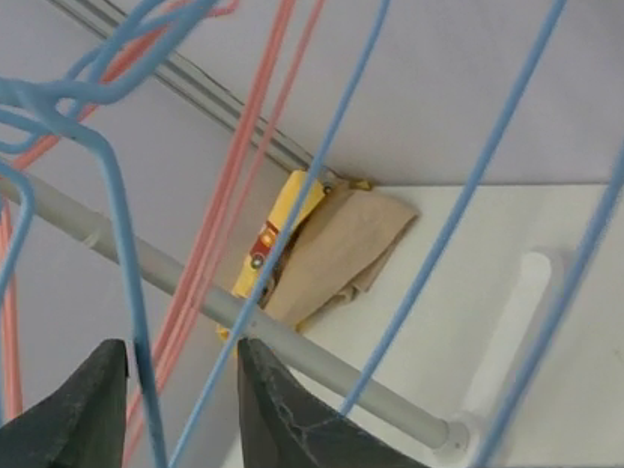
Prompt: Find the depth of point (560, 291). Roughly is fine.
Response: The depth is 59 centimeters.

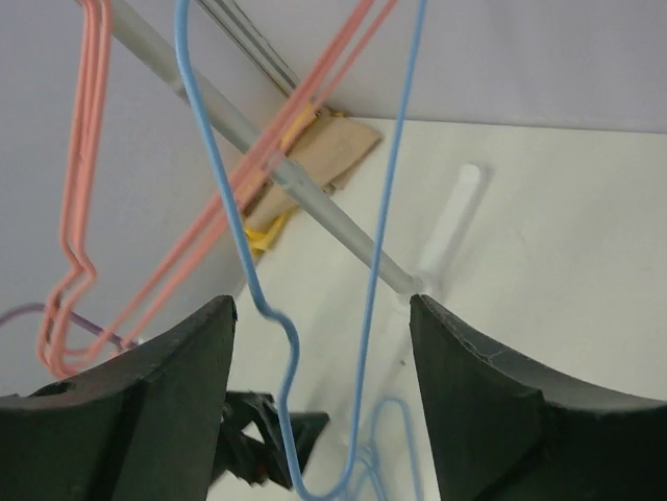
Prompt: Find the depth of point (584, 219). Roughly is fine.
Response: The depth is 48 centimeters.

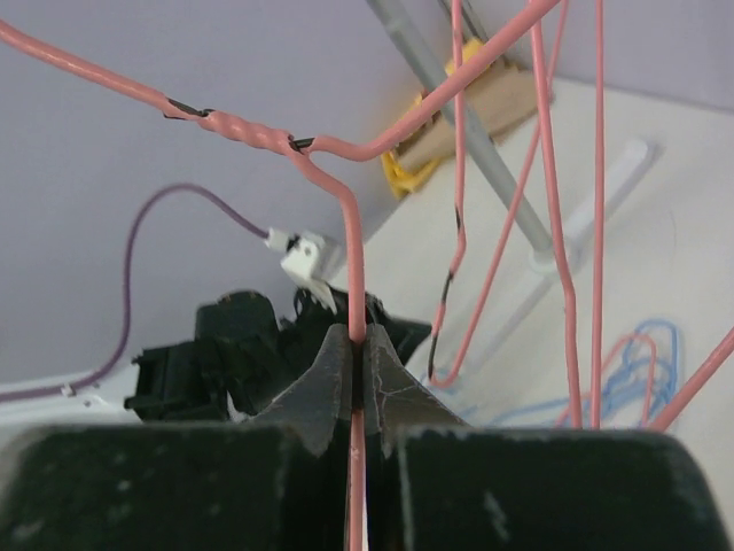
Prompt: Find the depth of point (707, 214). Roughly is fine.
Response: The depth is 55 centimeters.

